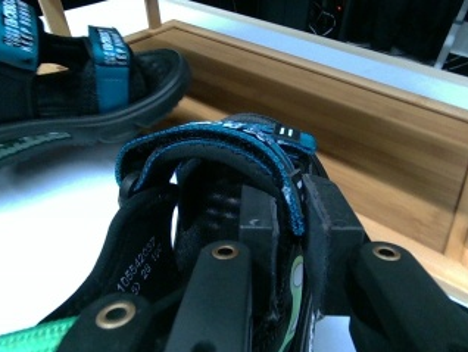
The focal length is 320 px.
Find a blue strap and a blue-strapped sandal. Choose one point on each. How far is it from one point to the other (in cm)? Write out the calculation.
Blue strap: pixel (111, 49), depth ≈ 19.7 cm
Blue-strapped sandal: pixel (16, 112), depth ≈ 19.3 cm
Difference in the image plane ≈ 6.8 cm
Depth difference = 19.7 - 19.3 = 0.4 cm
Straight-line distance = √(difference in the image plane² + depth difference²) = √(6.8² + 0.4²) = 6.8 cm
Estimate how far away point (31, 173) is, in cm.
25.6
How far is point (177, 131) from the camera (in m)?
0.09
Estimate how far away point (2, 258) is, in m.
0.20
